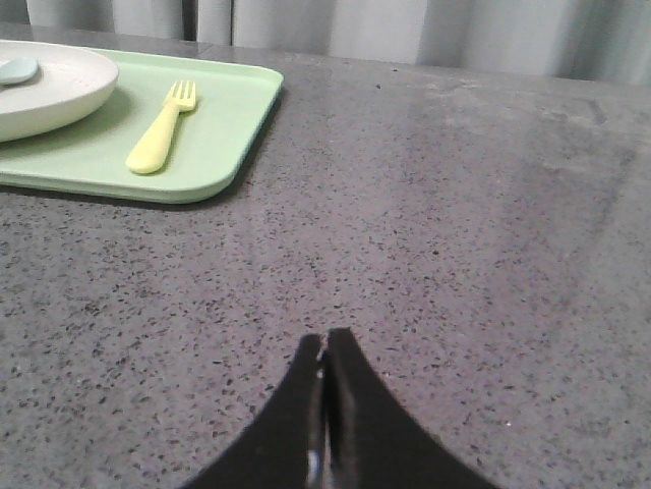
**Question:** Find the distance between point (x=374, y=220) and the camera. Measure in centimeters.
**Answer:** 29.0 centimeters

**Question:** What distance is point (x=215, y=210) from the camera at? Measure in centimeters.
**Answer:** 28.6 centimeters

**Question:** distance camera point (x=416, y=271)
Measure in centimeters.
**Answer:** 25.1 centimeters

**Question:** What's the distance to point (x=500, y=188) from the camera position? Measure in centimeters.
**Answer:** 33.9 centimeters

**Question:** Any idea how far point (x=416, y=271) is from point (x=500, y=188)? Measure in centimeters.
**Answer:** 12.4 centimeters

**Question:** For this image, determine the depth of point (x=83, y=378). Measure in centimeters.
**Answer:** 18.1 centimeters

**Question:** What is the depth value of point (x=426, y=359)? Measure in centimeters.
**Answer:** 20.1 centimeters

